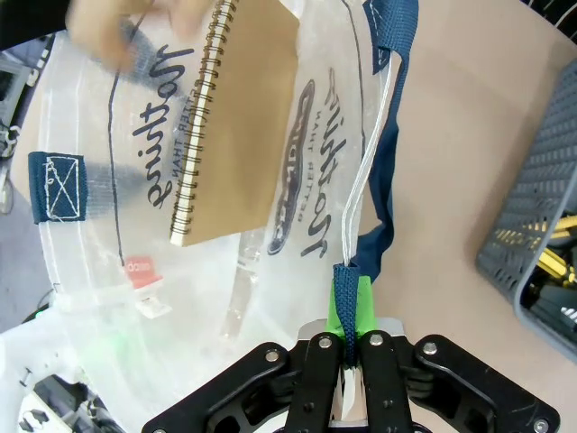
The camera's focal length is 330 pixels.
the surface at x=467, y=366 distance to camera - 8.1 cm
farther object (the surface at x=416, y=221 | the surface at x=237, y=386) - the surface at x=416, y=221
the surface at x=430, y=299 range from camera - 32.8 cm
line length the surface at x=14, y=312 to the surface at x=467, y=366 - 216.3 cm
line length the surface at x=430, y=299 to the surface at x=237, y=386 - 29.8 cm
